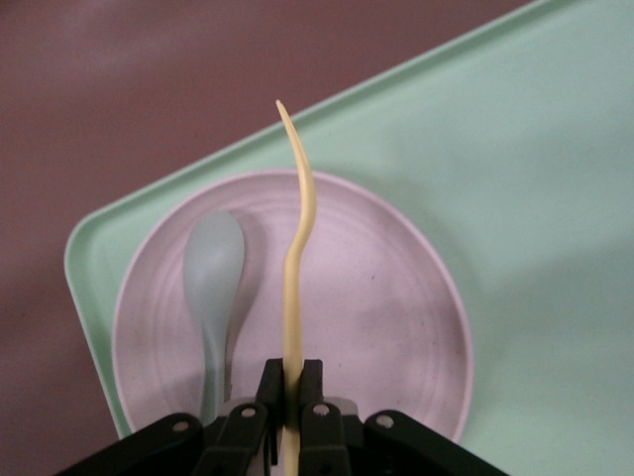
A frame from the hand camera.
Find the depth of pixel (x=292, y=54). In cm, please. 22.9 cm
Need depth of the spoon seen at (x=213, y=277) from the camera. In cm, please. 20.7 cm
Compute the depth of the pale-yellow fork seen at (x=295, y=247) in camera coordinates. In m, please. 0.170 m
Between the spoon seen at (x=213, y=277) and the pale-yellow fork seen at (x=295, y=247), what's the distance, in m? 0.062 m
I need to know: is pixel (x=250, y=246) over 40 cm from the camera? no
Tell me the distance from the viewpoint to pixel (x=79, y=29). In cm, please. 26.1 cm
